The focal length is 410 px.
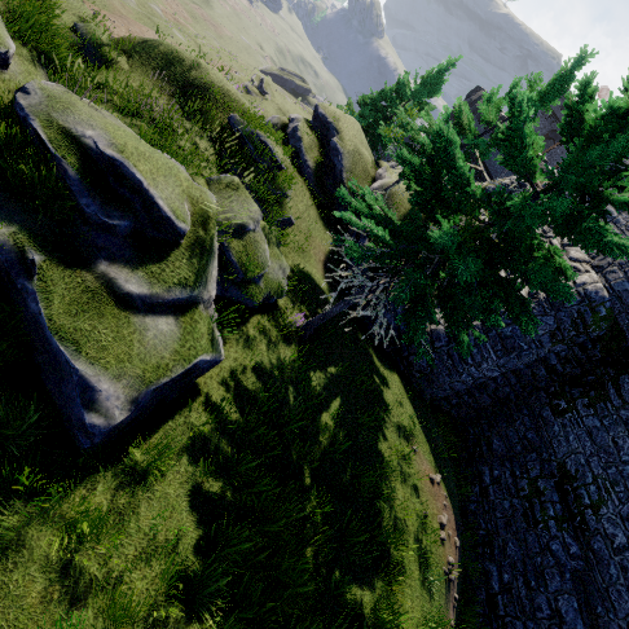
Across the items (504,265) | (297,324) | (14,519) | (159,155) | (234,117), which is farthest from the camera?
(234,117)

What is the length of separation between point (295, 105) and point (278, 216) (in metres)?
44.8

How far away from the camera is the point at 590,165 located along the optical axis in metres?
7.48

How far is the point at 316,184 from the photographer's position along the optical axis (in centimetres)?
2062

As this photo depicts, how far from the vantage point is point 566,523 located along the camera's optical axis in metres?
14.8

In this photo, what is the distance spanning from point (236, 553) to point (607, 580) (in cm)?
1281

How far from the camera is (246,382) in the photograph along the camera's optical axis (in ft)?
34.4

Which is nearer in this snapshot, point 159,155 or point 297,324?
point 159,155

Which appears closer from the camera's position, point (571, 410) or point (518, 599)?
point (518, 599)

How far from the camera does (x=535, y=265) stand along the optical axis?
8.61 m

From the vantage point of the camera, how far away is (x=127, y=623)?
614 cm

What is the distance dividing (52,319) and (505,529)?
16275 millimetres

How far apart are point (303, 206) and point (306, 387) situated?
10.4 metres

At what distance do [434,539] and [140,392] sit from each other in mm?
9466

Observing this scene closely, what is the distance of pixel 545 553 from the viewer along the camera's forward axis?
1435 cm

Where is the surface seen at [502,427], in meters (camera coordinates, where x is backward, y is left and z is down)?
(-18.20, -8.28, 4.90)

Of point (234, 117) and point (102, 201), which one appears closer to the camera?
point (102, 201)

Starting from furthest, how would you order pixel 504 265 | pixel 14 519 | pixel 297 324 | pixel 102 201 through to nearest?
pixel 297 324, pixel 504 265, pixel 102 201, pixel 14 519

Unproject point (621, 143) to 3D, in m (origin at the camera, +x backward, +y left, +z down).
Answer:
(-6.74, -5.33, -2.98)

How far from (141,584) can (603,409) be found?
665 inches

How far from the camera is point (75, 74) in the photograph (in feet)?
34.1

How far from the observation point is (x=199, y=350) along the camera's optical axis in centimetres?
833

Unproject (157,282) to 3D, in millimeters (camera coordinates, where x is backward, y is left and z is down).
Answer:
(-7724, 2873, -612)
